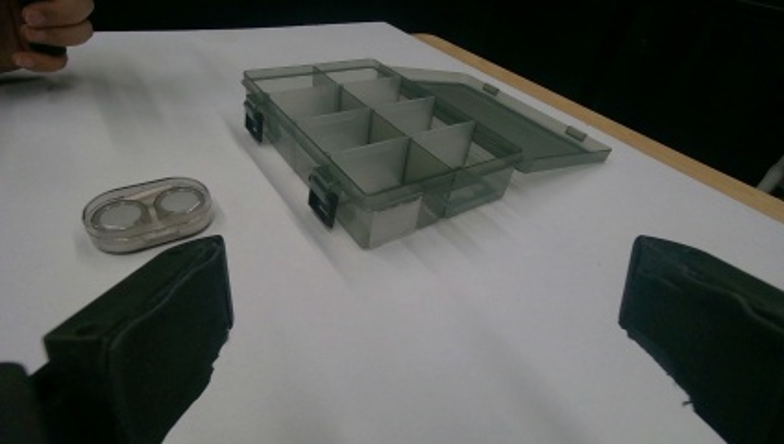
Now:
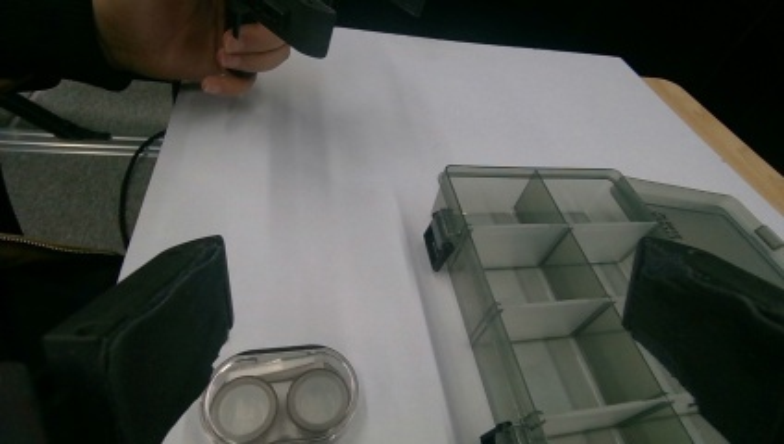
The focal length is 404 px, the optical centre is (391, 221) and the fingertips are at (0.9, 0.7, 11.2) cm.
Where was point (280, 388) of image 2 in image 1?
[147, 201]
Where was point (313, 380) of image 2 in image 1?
[172, 194]
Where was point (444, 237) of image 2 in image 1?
[254, 109]
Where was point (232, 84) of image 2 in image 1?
[44, 59]
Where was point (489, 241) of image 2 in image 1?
[287, 98]
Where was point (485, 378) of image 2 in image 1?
[305, 177]
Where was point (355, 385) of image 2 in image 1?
[206, 190]
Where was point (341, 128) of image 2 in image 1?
[161, 87]
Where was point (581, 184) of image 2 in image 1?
[355, 73]
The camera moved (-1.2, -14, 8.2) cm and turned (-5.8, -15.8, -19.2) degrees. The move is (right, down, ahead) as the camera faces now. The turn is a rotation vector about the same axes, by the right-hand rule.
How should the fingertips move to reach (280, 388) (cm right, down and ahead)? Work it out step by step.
In image 1: (147, 201)
Lens distortion: small
With the camera's turn undone = (147, 201) rotated by (5.8, 15.8, 19.2) degrees = (300, 110)
Parallax in y = 110 - 388 = -278 px
Pixels from centre = 110 - 221 = -111 px
Depth = (focal length · move down - pixels from centre · move ahead) / parallax = (404 · (-14) - (-111) · 8.2) / (-278) = (-5656 - (-910.2)) / (-278) = -4745.8 / (-278) = 17.1 cm
Right of the camera = (x - centre x) · depth / focal length = (280 - 391) · 17.1 / 404 = -4.7 cm
Down from the camera = (y - centre y) · depth / focal length = (388 - 221) · 17.1 / 404 = 7.1 cm
Offset = (right, down, depth) - fingertips = (-4.7, 7.1, 17.1) - (0.9, 0.7, 11.2) = (-5.6, 6.4, 5.9) cm
Between the fingers? no
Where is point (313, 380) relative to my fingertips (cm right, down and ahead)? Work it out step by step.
In image 1: (172, 194)
Lens distortion: small
With the camera's turn undone = (172, 194) rotated by (5.8, 15.8, 19.2) degrees = (321, 110)
Parallax in y = 110 - 380 = -270 px
Pixels from centre = 110 - 221 = -111 px
Depth = (focal length · move down - pixels from centre · move ahead) / parallax = (404 · (-14) - (-111) · 8.2) / (-270) = (-5656 - (-910.2)) / (-270) = -4745.8 / (-270) = 17.6 cm
Right of the camera = (x - centre x) · depth / focal length = (313 - 391) · 17.6 / 404 = -3.4 cm
Down from the camera = (y - centre y) · depth / focal length = (380 - 221) · 17.6 / 404 = 6.9 cm
Offset = (right, down, depth) - fingertips = (-3.4, 6.9, 17.6) - (0.9, 0.7, 11.2) = (-4.3, 6.2, 6.4) cm
Between the fingers? no
